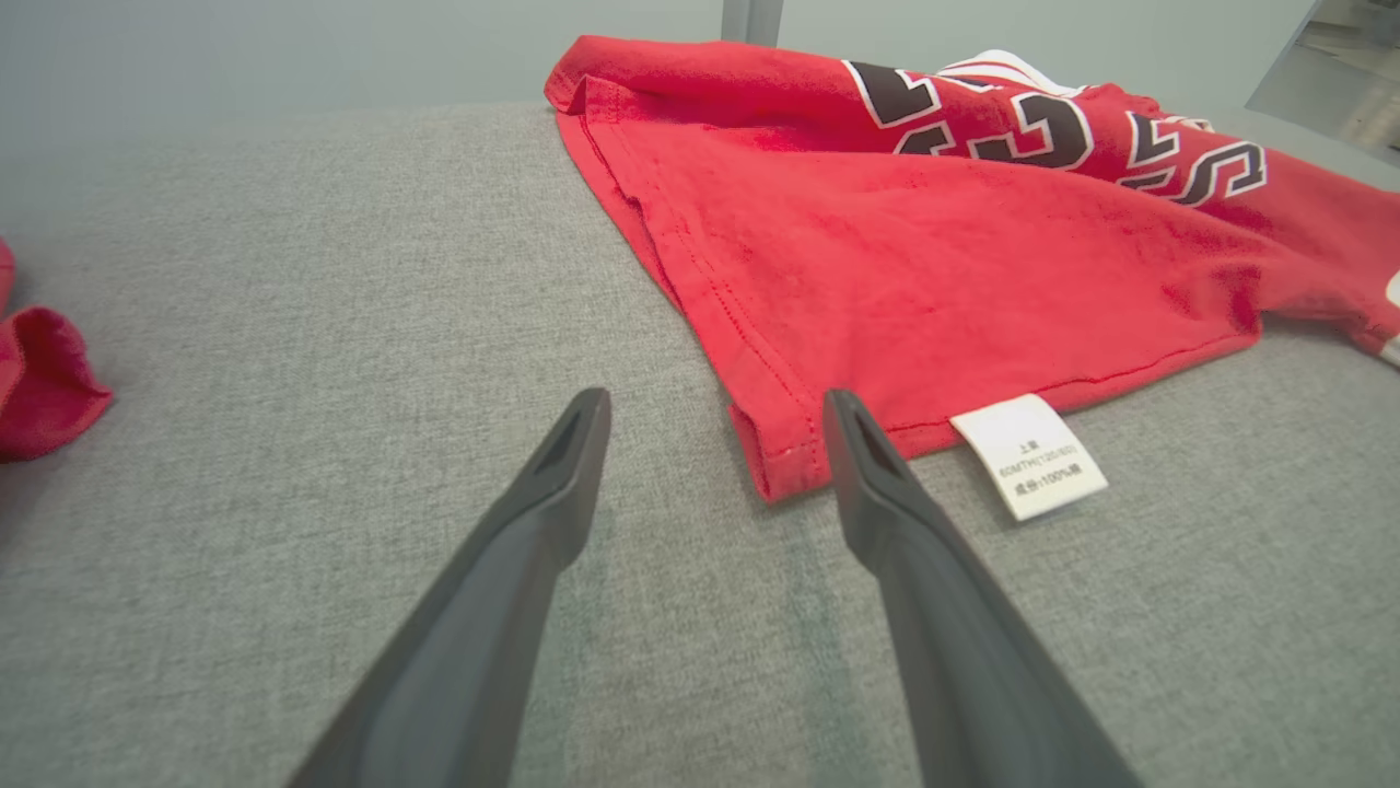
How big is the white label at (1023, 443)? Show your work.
Actual span ~ 3.0 cm
Edge pixels: (997, 403), (1065, 505)
Span in pixels = sqrt((1065 - 997)**2 + (505 - 403)**2) = 123 px
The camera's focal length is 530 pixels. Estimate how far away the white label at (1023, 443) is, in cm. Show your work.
Depth = focal length * actual span / span in pixels = 530 * 3.0 / 123 = 12.9 cm
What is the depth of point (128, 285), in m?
0.17
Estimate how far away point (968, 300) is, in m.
0.17
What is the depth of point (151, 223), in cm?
19.3
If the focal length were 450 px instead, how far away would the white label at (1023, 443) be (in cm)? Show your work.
Depth = focal length * actual span / span in pixels = 450 * 3.0 / 123 = 11.0 cm
